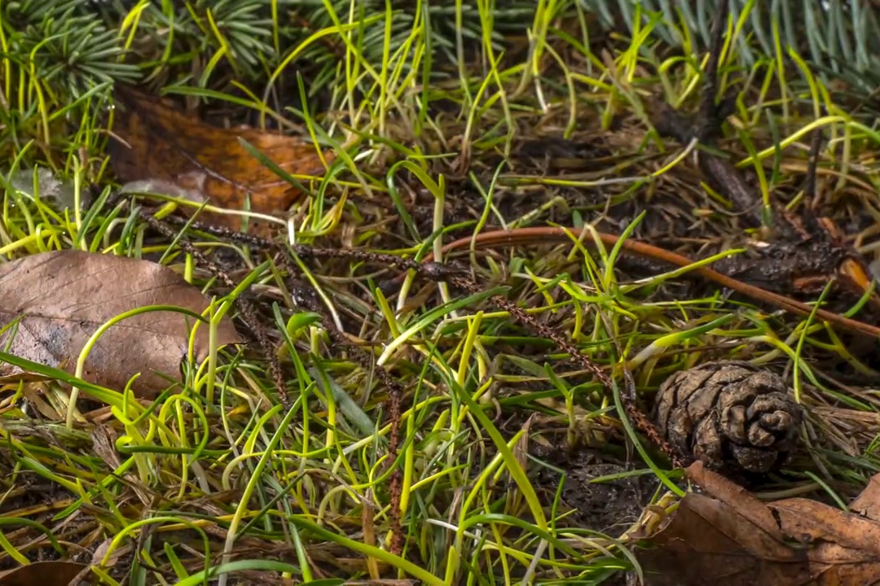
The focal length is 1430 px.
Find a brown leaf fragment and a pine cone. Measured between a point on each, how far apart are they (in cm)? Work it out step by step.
Brown leaf fragment: pixel (75, 317), depth ≈ 29.7 cm
Pine cone: pixel (728, 417), depth ≈ 27.4 cm
Gap in the image plane ≈ 13.1 cm
Depth gap = 29.7 − 27.4 = 2.3 cm
Distance = √(gap in the image plane² + depth gap²) = √(13.1² + 2.3²) = 13.3 cm
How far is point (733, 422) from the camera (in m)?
0.273
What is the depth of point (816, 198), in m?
0.338
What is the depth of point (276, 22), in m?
0.363
